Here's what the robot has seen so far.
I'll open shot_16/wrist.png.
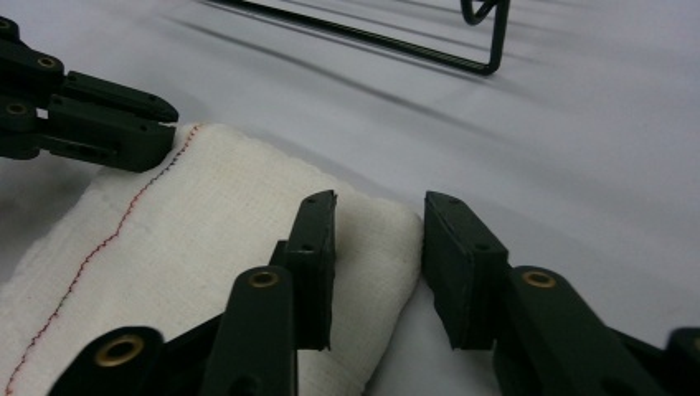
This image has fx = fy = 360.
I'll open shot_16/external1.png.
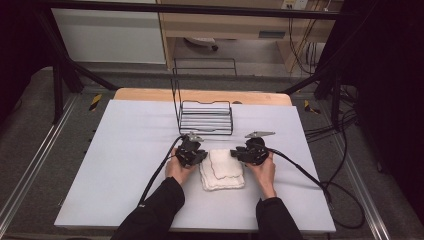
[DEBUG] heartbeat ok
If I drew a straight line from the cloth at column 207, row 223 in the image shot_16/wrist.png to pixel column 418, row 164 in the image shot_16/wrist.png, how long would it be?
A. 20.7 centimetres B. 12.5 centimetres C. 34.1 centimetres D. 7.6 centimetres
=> D
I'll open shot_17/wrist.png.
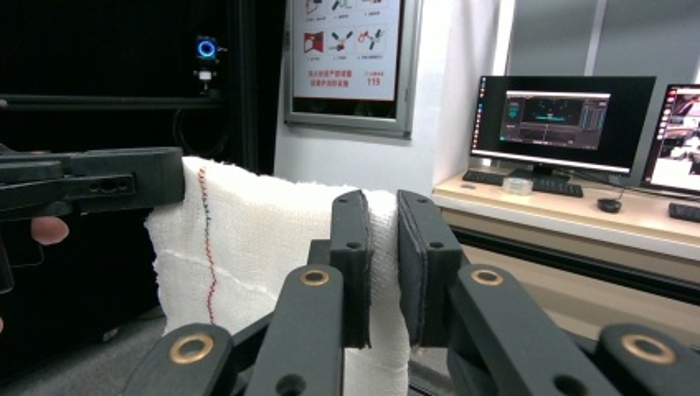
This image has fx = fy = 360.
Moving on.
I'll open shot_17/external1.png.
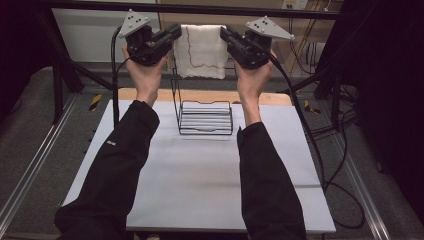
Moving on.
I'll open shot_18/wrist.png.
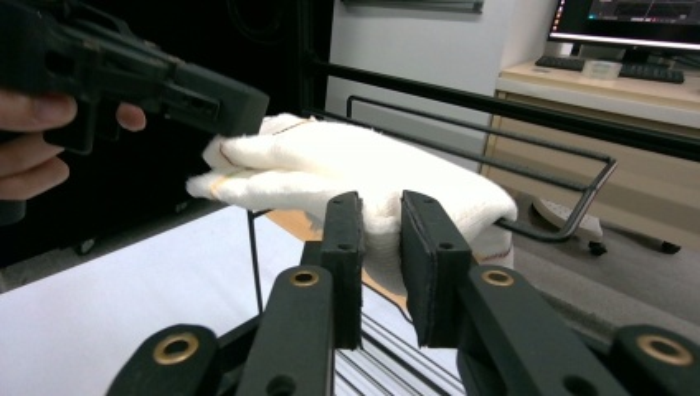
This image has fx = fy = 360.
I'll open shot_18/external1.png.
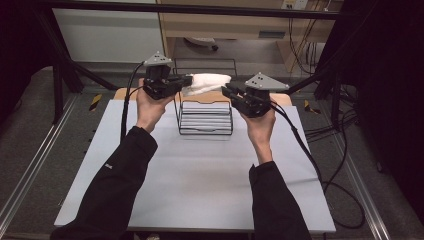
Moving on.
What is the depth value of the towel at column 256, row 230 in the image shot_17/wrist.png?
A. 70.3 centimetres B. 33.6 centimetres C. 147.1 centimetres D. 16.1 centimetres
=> D
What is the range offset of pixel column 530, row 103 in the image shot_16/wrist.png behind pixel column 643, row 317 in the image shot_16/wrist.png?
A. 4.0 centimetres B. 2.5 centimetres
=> A
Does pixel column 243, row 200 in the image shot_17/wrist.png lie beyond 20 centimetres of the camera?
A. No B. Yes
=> A
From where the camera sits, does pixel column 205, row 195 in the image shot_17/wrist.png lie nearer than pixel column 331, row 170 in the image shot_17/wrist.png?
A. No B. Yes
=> B
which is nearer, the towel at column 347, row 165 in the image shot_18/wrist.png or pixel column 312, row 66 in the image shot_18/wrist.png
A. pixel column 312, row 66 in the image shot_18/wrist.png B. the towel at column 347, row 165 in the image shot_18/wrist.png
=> B
